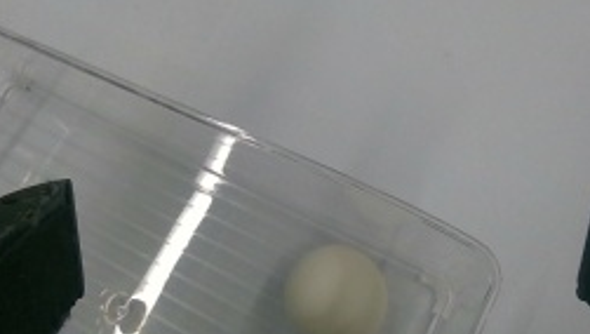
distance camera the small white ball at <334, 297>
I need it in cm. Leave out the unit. 20.2
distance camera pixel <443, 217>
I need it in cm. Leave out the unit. 23.8
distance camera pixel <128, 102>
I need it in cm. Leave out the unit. 27.1
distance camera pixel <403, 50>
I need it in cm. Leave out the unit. 26.4
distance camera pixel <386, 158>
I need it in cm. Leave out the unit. 24.9
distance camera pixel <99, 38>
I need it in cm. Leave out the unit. 28.5
